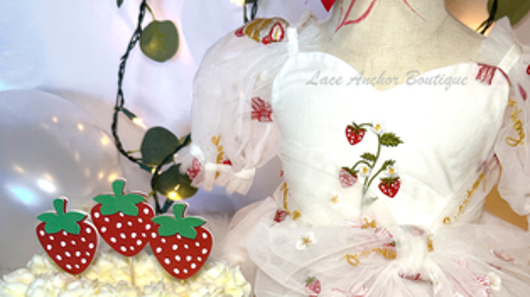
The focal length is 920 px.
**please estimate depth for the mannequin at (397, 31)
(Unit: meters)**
0.836 meters

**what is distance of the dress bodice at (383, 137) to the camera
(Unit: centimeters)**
83.8 centimeters

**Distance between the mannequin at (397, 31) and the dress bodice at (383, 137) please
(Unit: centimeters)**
9.7 centimeters

